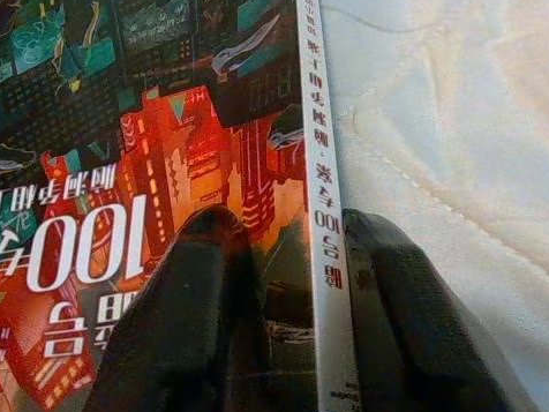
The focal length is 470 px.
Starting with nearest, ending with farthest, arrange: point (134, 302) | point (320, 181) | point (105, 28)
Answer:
point (134, 302)
point (320, 181)
point (105, 28)

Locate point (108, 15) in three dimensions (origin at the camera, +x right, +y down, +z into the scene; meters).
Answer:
(-0.057, -0.065, 0.155)

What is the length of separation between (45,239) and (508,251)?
117 millimetres

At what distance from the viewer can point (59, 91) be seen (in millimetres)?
151

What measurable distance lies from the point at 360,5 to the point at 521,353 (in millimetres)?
100

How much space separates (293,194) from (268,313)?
26 mm

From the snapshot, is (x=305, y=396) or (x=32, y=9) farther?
(x=32, y=9)

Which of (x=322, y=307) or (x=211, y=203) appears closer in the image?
(x=322, y=307)

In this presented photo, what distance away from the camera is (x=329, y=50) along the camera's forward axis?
13.2 cm

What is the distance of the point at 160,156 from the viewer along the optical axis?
5.04 inches

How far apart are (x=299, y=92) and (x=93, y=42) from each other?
81mm

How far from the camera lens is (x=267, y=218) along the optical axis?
0.10 m

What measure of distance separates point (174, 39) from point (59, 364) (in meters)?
0.10

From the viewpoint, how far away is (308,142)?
109 millimetres

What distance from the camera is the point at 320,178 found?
0.10 m

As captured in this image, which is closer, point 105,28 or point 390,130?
point 390,130

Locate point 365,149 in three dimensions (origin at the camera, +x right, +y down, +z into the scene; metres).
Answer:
(0.022, -0.014, 0.119)

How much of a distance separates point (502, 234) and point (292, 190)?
0.05 metres

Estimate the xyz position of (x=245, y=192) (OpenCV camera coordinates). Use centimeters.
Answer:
(-0.7, -0.3, 11.1)

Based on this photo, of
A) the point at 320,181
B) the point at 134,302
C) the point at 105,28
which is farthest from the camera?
the point at 105,28

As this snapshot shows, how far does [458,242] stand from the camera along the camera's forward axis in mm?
109

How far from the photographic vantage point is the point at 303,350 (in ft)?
0.28

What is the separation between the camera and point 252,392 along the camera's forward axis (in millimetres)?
86
